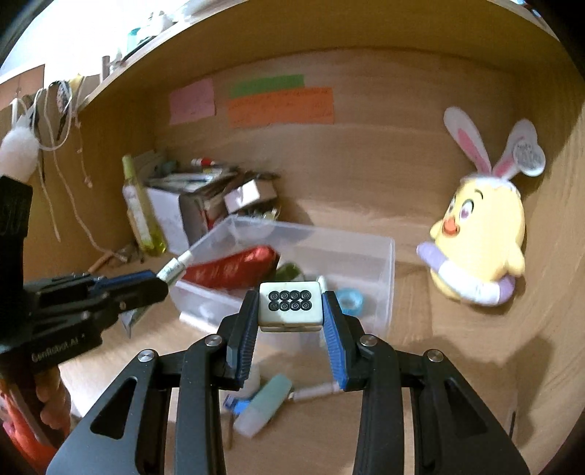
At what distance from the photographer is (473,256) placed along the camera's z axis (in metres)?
0.199

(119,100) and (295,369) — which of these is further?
(119,100)

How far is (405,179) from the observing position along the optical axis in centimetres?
33.1

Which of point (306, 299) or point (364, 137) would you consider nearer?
point (306, 299)

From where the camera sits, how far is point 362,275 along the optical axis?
1.061 feet

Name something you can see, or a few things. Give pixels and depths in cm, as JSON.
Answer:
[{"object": "cream mahjong tile", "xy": [291, 301], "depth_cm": 11.6}, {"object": "thin white stick", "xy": [314, 393], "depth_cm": 18.4}]

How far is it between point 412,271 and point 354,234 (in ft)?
0.431

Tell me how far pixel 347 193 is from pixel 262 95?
0.780 feet

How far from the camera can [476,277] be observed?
19.2cm

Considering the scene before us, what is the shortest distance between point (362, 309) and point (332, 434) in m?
0.166

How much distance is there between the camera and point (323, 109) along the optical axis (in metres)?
0.324

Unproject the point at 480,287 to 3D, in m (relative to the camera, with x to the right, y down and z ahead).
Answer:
(0.217, 0.051, 0.182)

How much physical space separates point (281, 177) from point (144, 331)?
1.182 feet

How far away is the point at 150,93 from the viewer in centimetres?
39.1

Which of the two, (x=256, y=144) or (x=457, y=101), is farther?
(x=256, y=144)

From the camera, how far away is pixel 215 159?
1.491ft

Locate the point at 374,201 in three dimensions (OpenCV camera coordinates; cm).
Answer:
(15.3, -7.2, 37.5)

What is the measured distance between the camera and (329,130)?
341 mm
